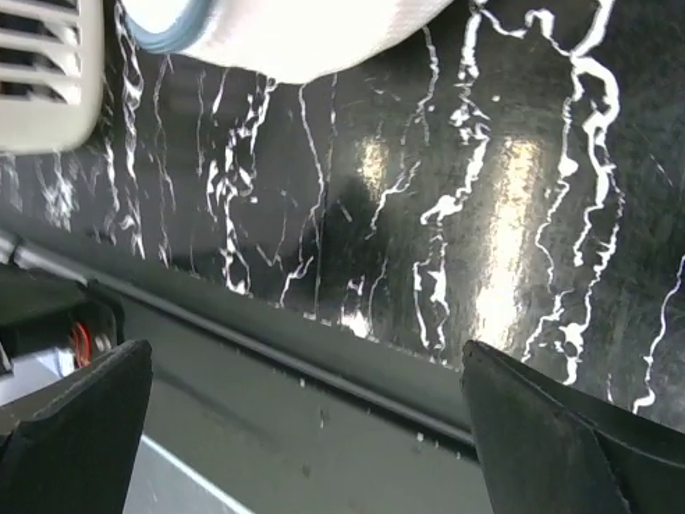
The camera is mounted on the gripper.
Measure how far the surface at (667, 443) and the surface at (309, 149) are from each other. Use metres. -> 0.26
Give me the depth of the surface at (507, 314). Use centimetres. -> 25
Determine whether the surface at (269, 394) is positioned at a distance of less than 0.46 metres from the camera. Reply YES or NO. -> YES
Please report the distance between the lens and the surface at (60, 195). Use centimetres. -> 53
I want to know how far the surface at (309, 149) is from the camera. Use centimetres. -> 31
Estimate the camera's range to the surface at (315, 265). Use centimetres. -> 32
